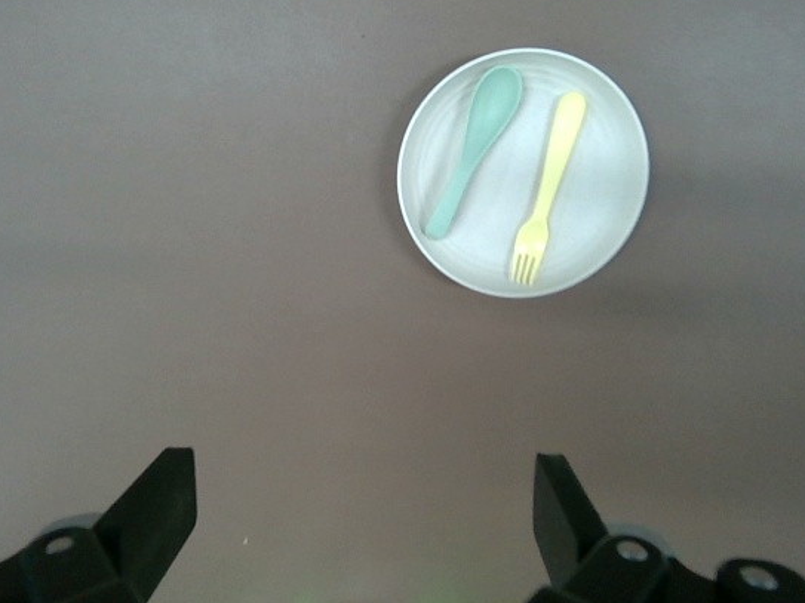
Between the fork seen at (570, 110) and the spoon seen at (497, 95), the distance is 6.0 centimeters.
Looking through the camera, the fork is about 45.6 centimeters away.
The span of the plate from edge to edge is 20.3 centimeters.
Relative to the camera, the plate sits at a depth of 48.0 centimeters.
